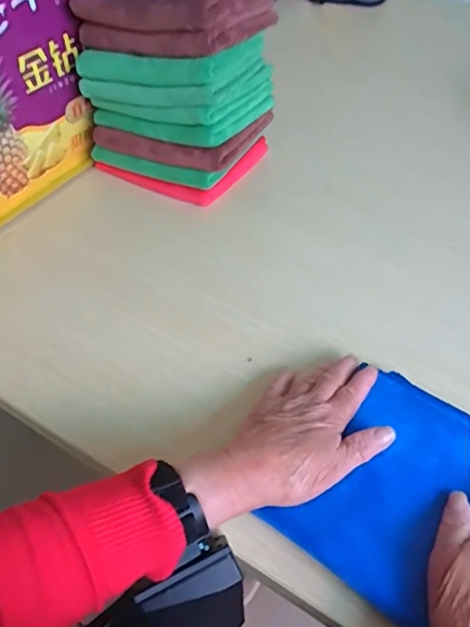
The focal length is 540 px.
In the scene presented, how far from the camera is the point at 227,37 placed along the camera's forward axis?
590mm

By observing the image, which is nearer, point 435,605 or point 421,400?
point 435,605

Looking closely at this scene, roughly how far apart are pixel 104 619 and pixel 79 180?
1.787ft

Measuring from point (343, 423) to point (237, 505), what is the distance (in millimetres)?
111

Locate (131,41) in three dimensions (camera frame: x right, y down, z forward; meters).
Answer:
(-0.114, -0.300, 0.597)

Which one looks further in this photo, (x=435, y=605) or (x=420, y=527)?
(x=420, y=527)

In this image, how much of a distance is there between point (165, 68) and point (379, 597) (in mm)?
546

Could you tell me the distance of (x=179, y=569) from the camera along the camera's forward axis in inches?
13.82

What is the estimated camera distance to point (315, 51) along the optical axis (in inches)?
51.65

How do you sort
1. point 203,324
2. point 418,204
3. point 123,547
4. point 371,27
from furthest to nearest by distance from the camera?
point 371,27, point 418,204, point 203,324, point 123,547

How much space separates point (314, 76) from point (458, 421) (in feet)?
3.684

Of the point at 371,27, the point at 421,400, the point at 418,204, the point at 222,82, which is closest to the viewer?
the point at 421,400

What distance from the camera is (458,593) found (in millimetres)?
318

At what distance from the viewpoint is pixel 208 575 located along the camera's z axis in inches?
14.03

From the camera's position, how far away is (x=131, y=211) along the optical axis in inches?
27.23

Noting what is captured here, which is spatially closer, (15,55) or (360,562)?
(360,562)

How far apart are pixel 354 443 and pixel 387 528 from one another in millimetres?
62

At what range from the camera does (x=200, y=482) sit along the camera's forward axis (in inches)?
13.63

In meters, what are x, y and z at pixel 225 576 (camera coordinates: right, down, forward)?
(-0.007, 0.178, 0.361)

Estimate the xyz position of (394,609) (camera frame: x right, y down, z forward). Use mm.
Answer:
(102, 190, 341)

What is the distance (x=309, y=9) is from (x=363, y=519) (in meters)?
1.260

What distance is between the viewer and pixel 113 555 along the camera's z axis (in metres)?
0.310

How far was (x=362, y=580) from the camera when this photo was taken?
35.4 centimetres
